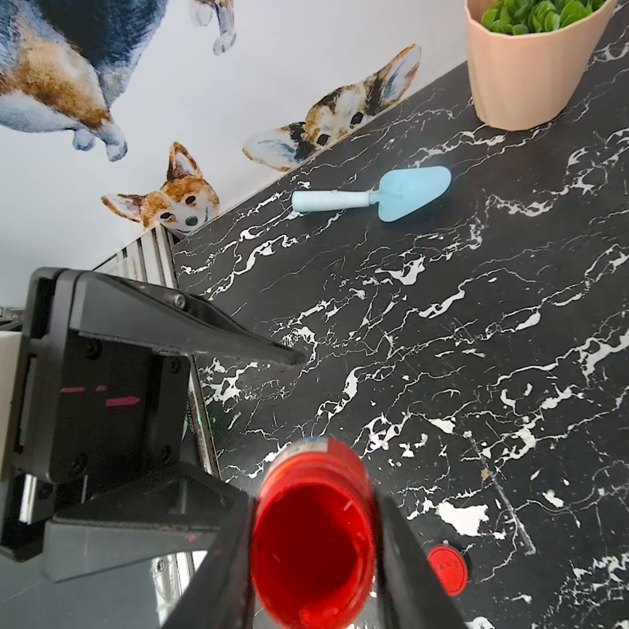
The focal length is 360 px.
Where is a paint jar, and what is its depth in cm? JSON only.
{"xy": [312, 549], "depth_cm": 8.8}
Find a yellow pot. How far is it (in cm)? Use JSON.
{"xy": [523, 70], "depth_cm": 35.4}
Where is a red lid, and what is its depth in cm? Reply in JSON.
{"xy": [445, 558], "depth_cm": 30.7}
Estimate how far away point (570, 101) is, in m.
0.426
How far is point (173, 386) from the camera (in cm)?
16.9
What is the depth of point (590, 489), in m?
0.296
